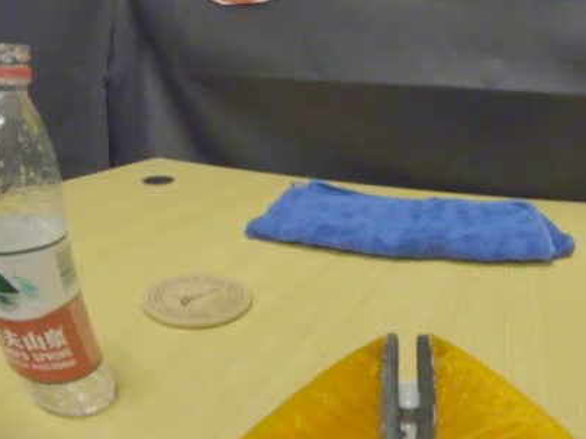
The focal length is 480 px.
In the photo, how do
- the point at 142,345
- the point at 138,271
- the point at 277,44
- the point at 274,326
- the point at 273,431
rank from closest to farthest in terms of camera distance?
the point at 273,431 < the point at 142,345 < the point at 274,326 < the point at 138,271 < the point at 277,44

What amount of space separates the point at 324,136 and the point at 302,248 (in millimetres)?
346

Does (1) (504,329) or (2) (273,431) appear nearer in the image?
(2) (273,431)

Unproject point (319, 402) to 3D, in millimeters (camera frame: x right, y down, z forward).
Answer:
(4, 55, 114)

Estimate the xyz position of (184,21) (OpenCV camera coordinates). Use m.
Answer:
(-0.254, -0.458, 0.888)

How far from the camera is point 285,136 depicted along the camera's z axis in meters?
0.82

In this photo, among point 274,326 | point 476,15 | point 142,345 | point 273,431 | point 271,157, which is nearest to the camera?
point 273,431

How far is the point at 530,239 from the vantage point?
1.404 ft

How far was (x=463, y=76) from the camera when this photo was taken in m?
0.61

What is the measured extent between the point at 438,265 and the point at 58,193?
347 millimetres

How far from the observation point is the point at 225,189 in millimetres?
732

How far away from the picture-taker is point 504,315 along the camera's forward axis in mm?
332

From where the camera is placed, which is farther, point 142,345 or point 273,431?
point 142,345

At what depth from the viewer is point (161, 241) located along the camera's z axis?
1.680 ft

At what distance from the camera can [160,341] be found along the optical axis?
321mm

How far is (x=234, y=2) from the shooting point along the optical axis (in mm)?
824

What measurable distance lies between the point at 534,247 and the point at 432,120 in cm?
32.2

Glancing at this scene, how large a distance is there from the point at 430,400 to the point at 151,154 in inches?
40.53

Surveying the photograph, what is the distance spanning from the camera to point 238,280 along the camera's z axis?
0.42 metres

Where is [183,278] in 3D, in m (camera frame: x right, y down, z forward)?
(-0.102, 0.063, 0.415)

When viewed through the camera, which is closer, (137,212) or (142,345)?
(142,345)

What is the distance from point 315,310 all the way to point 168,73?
0.79m

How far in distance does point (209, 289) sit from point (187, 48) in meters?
0.70
